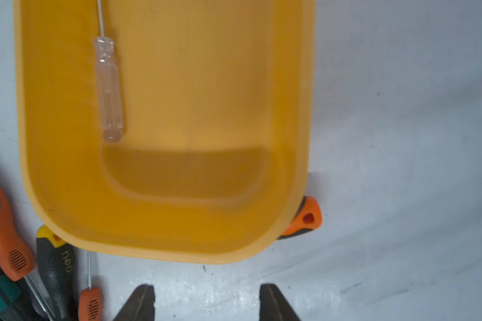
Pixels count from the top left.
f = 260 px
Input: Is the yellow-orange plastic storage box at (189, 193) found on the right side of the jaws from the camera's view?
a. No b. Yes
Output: a
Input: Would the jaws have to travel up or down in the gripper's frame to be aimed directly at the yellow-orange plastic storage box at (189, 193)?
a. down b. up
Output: a
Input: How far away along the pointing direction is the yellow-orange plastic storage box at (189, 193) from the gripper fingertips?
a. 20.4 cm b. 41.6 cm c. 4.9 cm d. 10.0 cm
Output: d
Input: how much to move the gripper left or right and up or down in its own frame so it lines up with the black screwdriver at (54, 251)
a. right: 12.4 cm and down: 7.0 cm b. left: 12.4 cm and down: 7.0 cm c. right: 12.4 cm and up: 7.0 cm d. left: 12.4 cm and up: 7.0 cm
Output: b
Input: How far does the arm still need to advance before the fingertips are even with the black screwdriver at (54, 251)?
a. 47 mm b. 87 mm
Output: b
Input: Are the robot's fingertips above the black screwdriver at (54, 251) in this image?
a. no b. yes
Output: a
